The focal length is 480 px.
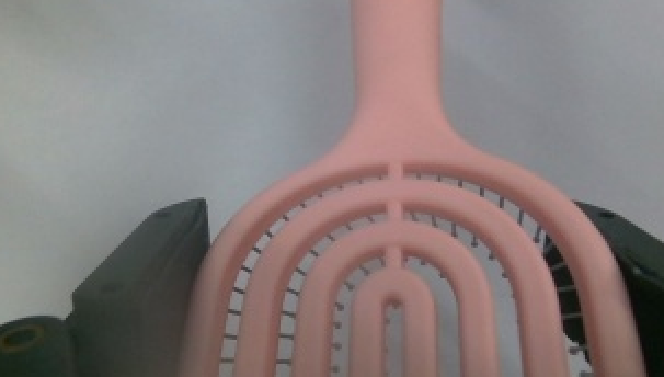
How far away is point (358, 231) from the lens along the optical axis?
0.252 feet

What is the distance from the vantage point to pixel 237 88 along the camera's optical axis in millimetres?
203

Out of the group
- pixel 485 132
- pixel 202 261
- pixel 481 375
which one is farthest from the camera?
pixel 485 132

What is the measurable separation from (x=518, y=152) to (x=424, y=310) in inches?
5.45

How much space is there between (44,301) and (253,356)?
0.161m

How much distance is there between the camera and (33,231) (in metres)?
0.197

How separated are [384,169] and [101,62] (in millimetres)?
175

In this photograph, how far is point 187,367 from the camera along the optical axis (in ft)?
0.237

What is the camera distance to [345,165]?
0.085 metres

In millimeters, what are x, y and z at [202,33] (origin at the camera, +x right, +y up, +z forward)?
(-57, 68, 209)

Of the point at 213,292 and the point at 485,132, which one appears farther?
the point at 485,132

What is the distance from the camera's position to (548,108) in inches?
7.56

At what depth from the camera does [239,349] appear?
7.1 cm

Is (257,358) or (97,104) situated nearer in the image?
(257,358)

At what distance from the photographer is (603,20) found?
0.198 m

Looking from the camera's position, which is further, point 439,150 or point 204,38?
point 204,38

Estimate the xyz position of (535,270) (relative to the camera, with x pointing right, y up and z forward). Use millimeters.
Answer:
(29, -12, 66)

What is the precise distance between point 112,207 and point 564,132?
0.186 m

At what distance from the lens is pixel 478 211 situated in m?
0.074

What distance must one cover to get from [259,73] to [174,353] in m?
0.151

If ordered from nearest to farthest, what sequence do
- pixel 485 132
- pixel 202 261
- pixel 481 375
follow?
1. pixel 481 375
2. pixel 202 261
3. pixel 485 132

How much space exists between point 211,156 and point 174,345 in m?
0.133

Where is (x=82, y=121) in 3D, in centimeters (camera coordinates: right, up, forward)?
(-10.8, 2.9, 20.5)
